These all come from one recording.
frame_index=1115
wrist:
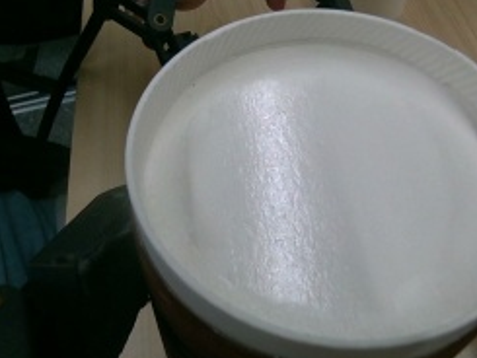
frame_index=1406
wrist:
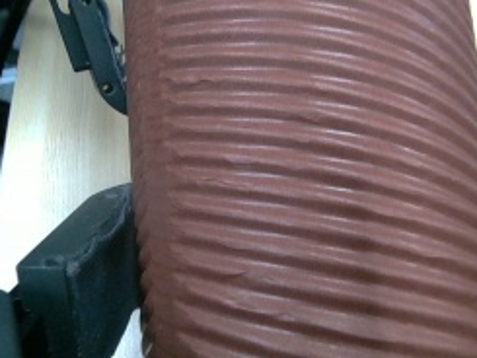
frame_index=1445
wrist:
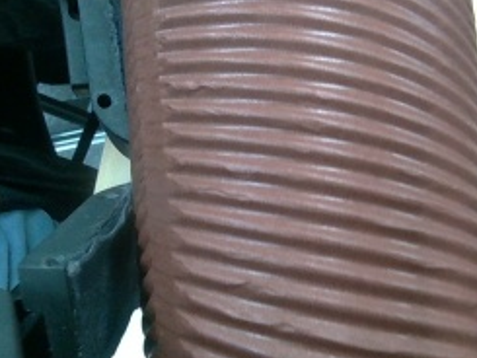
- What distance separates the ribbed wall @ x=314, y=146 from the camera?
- Estimated at 2.3 inches.
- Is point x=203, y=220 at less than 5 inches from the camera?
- yes
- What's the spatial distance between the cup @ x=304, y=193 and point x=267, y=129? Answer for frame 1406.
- Best guess: 0.4 inches.
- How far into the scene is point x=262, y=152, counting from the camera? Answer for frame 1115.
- About 3.1 inches from the camera.
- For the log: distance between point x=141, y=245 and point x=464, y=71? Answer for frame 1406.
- 2.5 inches or so.
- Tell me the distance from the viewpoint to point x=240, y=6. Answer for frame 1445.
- About 2.5 inches.
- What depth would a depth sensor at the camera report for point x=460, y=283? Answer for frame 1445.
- Depth: 2.4 inches.
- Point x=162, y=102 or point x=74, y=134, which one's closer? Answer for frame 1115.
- Point x=162, y=102, by the look of it.
